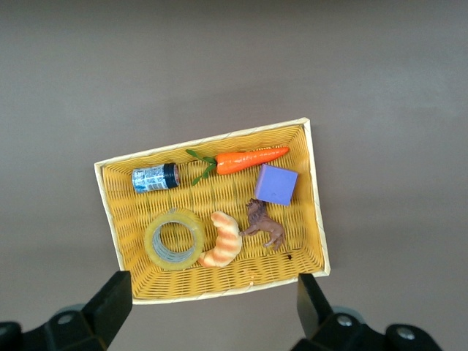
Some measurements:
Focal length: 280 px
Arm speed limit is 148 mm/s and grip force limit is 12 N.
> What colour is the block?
The block is purple-blue.
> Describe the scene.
A rectangular woven basket sits on a plain grey surface and holds several small items, including a toy carrot, a roll of tape, a shrimp-like object and a small brown animal figure. There is also a block and a small cylindrical container inside. Dark gripper parts are visible at the bottom of the view.
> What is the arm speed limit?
The arm speed limit is 148 mm/s.
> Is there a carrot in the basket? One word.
Yes
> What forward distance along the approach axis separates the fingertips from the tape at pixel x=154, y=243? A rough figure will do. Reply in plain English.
37 cm from the fingertips.
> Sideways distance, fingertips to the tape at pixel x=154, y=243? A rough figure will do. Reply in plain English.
Should be 14 cm to the left.
